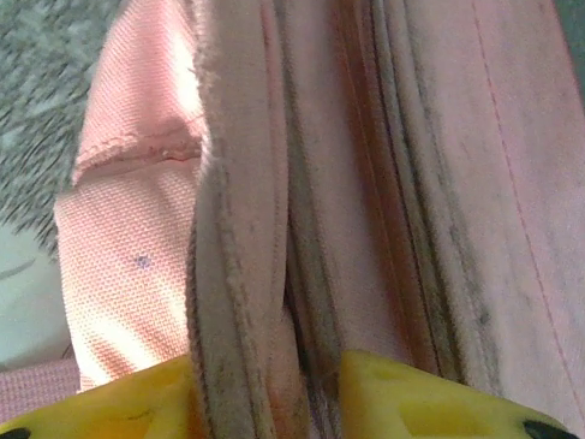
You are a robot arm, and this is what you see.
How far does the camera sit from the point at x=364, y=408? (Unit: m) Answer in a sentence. From the lens, the point at x=364, y=408 is about 0.073 meters away.
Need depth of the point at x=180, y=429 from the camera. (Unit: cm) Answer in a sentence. The point at x=180, y=429 sits 6.8 centimeters from the camera.
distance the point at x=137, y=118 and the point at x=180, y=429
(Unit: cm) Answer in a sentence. The actual distance between the point at x=137, y=118 and the point at x=180, y=429 is close to 6.7 centimeters.
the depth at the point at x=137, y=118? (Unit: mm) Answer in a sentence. The point at x=137, y=118 sits 103 millimeters from the camera.
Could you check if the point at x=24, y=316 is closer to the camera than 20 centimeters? Yes.
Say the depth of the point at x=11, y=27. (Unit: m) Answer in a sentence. The distance from the camera to the point at x=11, y=27 is 0.109 meters.
